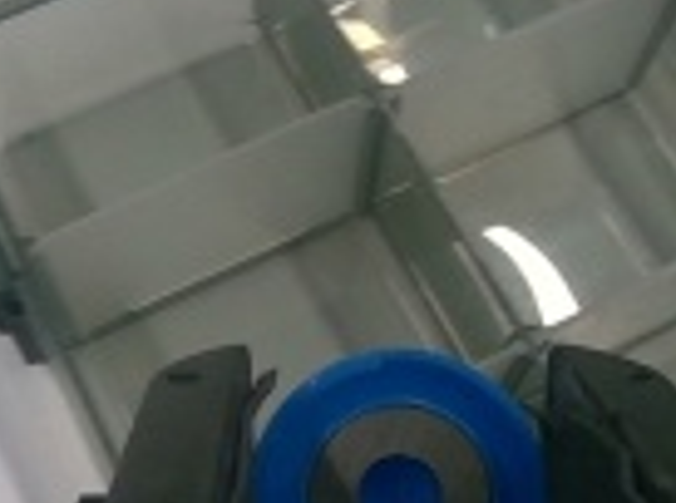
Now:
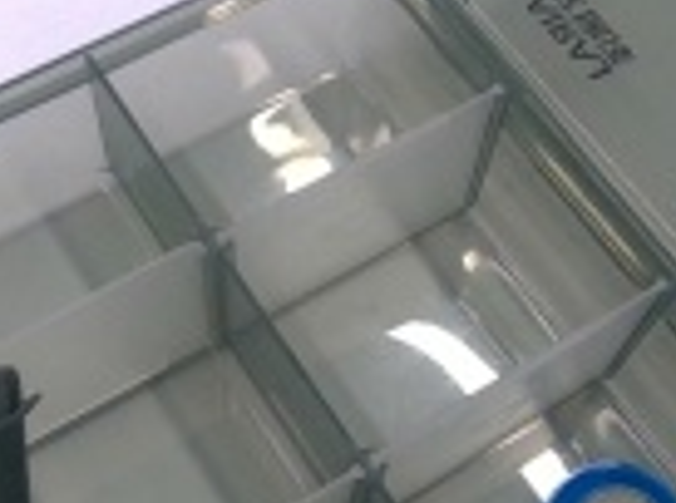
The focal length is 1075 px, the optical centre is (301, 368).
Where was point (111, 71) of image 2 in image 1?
out of view
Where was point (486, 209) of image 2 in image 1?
[647, 92]
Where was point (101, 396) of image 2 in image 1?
[237, 257]
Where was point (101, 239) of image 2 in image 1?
[242, 94]
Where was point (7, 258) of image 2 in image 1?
[143, 108]
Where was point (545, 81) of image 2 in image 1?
out of view
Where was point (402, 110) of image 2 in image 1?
out of view
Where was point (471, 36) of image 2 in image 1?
out of view
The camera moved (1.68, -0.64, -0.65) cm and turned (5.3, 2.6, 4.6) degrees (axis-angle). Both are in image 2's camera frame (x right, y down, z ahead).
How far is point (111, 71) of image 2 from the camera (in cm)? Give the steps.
Match in image 1: out of view, so can't triangulate
Depth by eye ≈ 20.3 cm
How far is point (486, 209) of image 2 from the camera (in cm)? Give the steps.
Match in image 1: (647, 92)
Lens distortion: small
With the camera's turn undone = (647, 92) rotated by (-5.3, -2.6, -4.6) degrees = (569, 175)
Parallax in x = 569 - 486 = 83 px
Pixels from centre = 569 - 301 = 268 px
Depth = (focal length · move right - pixels from centre · move ahead) / parallax = (1075 · 1.68 - 268 · (-0.65)) / 83 = (1806 - (-174.2)) / 83 = 1980.2 / 83 = 23.9 cm
